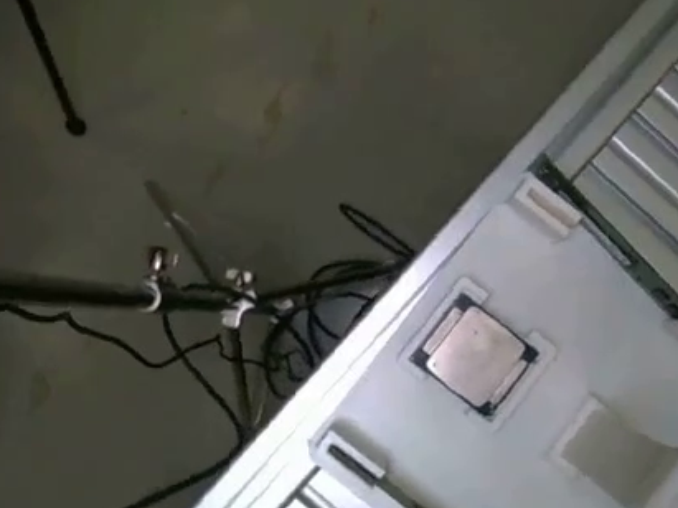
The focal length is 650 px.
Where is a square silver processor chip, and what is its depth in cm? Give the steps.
Location: (469, 353)
Opposite edges: (435, 325), (513, 385)
Apparent size = √((513 − 435)² + (385 − 325)²) = 98 px
True size ≈ 5.2 cm
Distance = focal length × true size / apparent size = 650 × 5.2 / 98 = 34.5 cm
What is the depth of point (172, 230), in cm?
120.9
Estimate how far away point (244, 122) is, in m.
1.229
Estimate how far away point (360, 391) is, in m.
0.348
